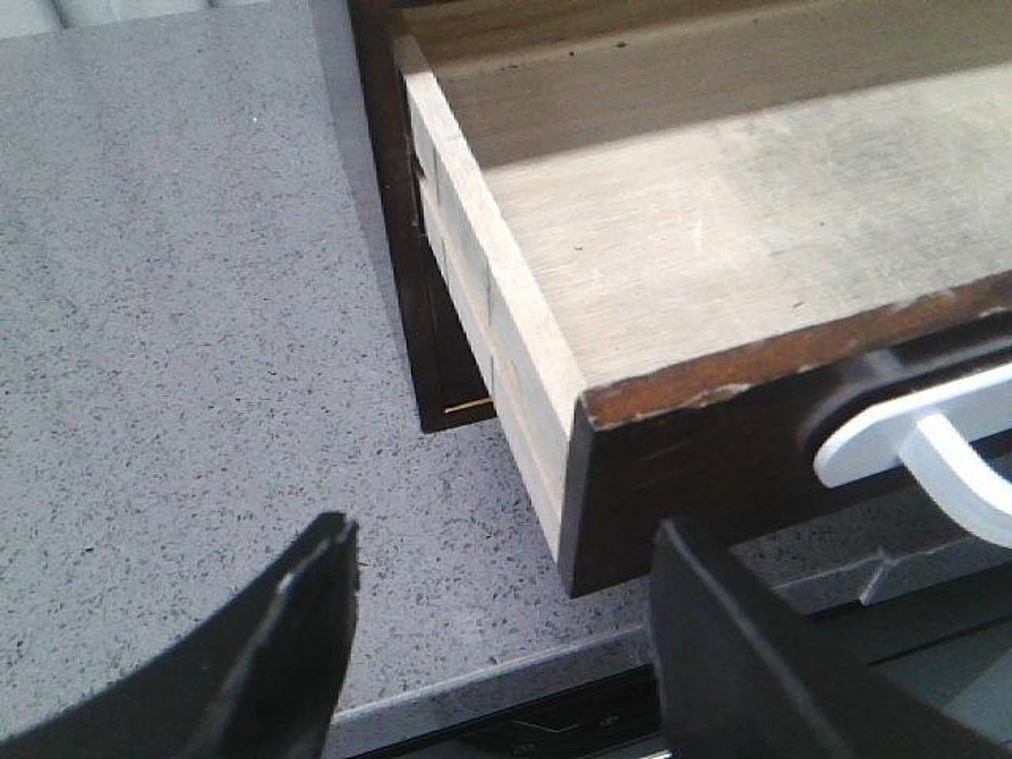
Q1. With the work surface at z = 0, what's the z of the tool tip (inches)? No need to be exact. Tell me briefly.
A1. I'd estimate 8 inches.

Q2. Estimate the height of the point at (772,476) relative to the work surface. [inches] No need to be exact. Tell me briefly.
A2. It's 6 inches up.

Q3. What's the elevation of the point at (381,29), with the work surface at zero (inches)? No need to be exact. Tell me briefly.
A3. Its height is 8 inches.

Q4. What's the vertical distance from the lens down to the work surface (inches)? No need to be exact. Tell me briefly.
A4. The camera is at 12 inches.

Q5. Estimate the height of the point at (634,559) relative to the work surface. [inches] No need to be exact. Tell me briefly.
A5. It's 5 inches up.

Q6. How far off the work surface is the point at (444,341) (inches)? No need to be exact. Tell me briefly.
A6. It's 2 inches up.

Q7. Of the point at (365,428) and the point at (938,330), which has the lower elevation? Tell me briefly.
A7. The point at (365,428) is lower.

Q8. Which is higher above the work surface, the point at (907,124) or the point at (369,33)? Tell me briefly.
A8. It's the point at (369,33).

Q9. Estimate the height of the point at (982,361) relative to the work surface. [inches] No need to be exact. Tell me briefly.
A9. It's 7 inches up.

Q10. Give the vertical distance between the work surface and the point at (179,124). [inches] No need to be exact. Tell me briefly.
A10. Its height is 0 inches.

